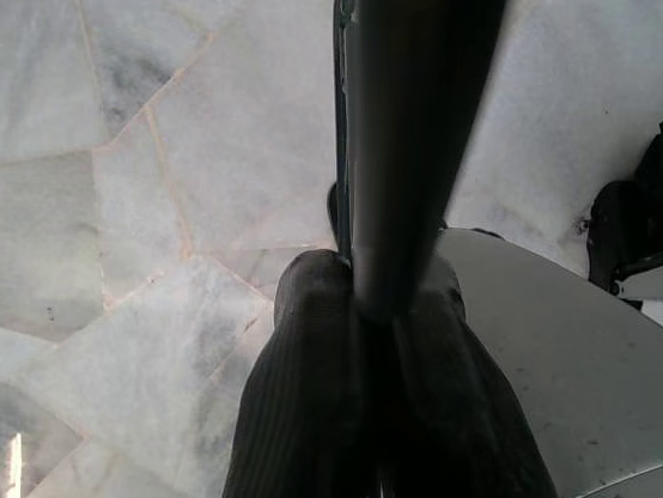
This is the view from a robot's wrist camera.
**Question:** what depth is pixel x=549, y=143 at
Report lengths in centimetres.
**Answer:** Approximately 62.1 cm.

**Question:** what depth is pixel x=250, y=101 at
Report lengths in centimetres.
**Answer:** Approximately 61.5 cm.

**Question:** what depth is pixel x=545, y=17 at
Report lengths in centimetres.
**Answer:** Approximately 59.9 cm.

